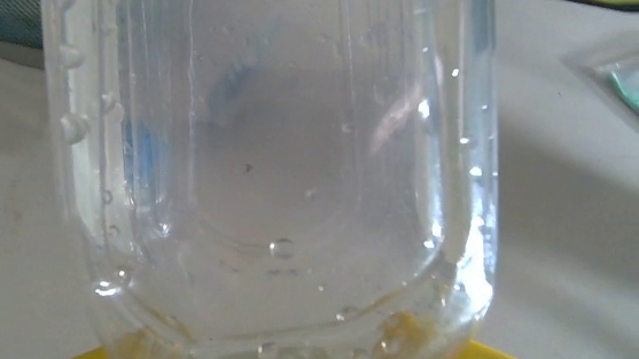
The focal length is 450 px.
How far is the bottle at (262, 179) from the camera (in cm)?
25.8
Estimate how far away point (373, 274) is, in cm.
22.5
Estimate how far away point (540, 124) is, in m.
0.304
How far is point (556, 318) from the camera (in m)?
0.226
